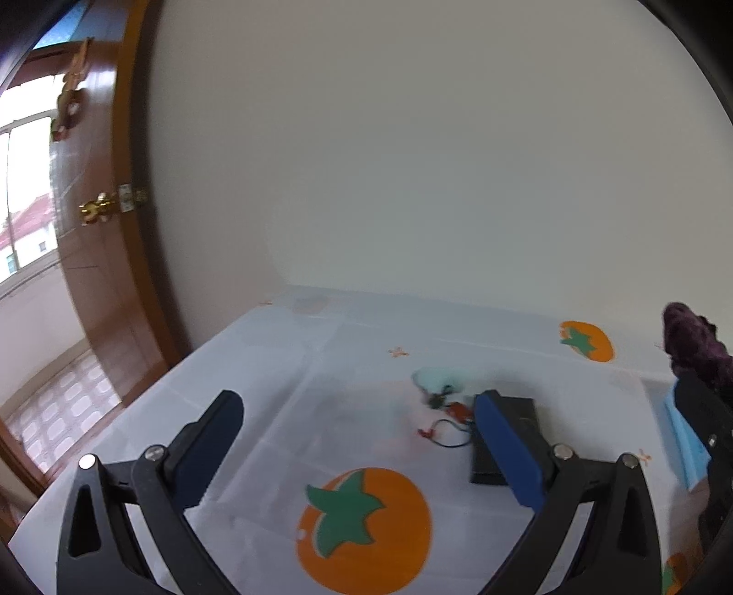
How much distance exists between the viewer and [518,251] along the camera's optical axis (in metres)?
0.31

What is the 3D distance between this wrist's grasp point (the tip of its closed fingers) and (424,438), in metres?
0.09

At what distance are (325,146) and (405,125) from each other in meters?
0.11

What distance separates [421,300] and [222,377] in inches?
10.77

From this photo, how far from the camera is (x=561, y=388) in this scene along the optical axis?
0.681 feet

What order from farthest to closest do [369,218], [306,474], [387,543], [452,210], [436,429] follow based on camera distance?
[369,218] > [452,210] > [436,429] > [306,474] > [387,543]

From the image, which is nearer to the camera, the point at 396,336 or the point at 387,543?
the point at 387,543

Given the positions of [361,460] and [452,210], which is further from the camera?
[452,210]

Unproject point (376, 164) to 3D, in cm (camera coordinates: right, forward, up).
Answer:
(2.4, 32.6, 19.0)

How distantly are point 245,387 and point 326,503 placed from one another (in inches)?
5.35

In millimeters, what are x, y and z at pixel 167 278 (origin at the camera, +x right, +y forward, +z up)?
(-499, 605, 86)

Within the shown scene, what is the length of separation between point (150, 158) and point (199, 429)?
70.3 centimetres

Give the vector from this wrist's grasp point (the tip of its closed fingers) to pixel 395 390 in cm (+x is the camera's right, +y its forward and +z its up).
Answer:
(3.2, 9.9, -3.2)

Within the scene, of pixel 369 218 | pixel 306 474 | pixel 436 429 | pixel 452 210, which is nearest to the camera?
pixel 306 474

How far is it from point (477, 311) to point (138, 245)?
0.61 metres

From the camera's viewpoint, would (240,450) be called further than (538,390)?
No

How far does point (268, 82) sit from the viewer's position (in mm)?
304

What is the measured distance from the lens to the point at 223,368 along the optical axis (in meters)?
0.26

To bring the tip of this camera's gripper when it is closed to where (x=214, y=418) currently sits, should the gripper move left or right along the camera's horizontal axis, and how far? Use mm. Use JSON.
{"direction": "left", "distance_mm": 48}

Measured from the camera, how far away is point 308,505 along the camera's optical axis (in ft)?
0.45

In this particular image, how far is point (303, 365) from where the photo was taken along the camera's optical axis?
0.872 feet

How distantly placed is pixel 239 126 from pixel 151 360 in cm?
54.0

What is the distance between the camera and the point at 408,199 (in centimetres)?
33.5

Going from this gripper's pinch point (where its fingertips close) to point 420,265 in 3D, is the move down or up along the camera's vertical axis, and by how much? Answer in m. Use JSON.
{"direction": "up", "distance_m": 0.099}

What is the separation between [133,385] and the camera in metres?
0.67

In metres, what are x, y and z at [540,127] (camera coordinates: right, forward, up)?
(0.216, 0.224, 0.218)

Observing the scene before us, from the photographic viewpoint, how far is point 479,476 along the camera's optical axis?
0.14 m
